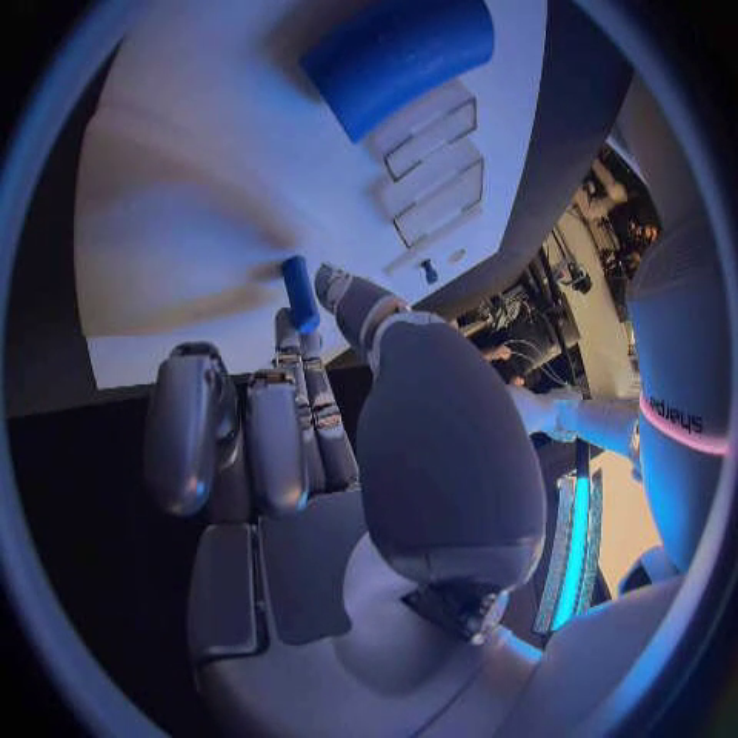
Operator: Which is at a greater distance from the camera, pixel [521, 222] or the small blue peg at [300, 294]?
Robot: Pixel [521, 222]
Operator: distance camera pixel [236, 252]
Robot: 10.5 cm
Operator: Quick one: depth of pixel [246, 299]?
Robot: 14.6 cm
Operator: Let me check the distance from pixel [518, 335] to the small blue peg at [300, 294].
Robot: 174.7 cm
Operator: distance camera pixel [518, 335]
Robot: 134.0 cm
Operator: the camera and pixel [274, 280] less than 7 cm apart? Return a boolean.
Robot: False
